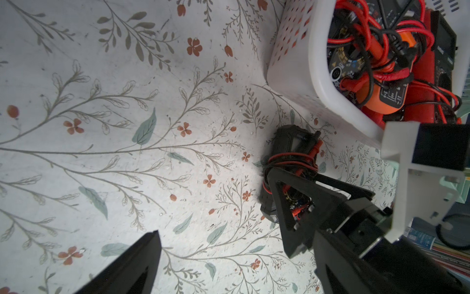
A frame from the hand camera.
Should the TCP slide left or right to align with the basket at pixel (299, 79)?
right
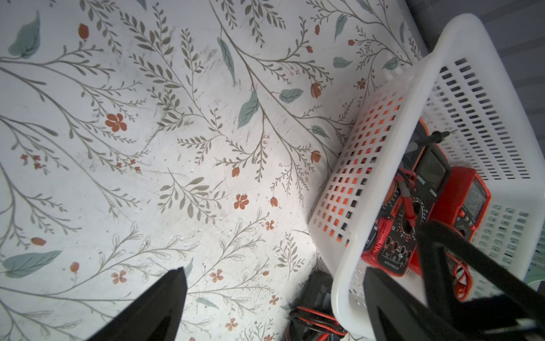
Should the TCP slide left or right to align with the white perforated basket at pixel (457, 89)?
right
